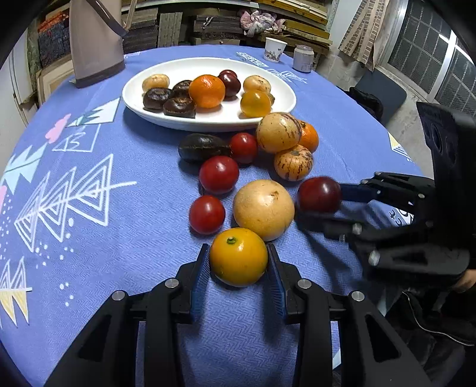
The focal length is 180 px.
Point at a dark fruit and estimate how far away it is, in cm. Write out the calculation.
Position in the image: (202, 147)
Opposite edges: (178, 148), (230, 148)
Apparent size = 230 − 178 = 52 px
Actual size ≈ 4.4 cm
Depth = focal length × actual size ÷ apparent size = 180 × 4.4 ÷ 52 = 15.2 cm
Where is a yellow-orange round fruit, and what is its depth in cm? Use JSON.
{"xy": [238, 257], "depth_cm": 9.7}
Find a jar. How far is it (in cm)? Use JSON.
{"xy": [303, 58], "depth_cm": 41.2}
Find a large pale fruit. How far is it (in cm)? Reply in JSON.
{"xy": [263, 210], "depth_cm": 11.9}
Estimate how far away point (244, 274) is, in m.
0.098
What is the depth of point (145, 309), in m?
0.063
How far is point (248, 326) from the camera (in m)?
0.102
